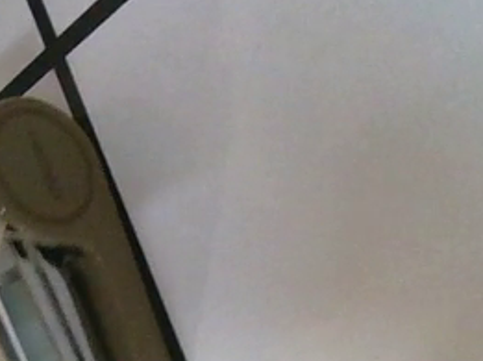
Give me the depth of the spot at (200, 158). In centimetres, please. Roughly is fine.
12 centimetres.
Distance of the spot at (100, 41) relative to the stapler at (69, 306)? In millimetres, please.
It comes to 47 millimetres.
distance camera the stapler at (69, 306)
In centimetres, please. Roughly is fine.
The depth is 12 centimetres.
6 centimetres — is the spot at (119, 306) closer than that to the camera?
no
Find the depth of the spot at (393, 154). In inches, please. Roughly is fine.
It's 4 inches away.
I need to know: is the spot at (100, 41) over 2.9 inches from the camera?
yes
